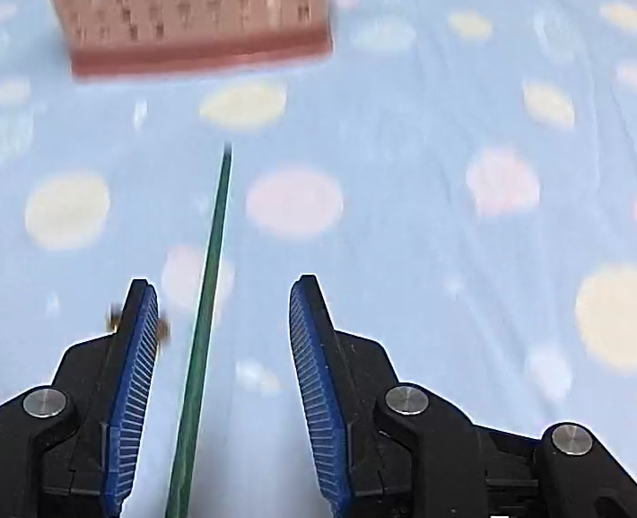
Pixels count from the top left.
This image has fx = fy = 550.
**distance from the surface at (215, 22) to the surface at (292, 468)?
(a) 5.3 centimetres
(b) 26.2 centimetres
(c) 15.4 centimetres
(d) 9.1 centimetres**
b

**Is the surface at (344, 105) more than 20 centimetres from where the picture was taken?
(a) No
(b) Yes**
b

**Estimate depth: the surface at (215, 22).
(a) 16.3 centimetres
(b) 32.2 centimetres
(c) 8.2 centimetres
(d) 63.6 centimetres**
b

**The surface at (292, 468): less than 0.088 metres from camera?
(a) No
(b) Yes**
a

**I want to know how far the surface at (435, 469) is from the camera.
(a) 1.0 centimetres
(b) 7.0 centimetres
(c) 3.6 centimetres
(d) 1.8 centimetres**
b

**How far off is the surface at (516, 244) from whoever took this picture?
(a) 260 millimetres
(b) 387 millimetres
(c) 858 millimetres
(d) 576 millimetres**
a

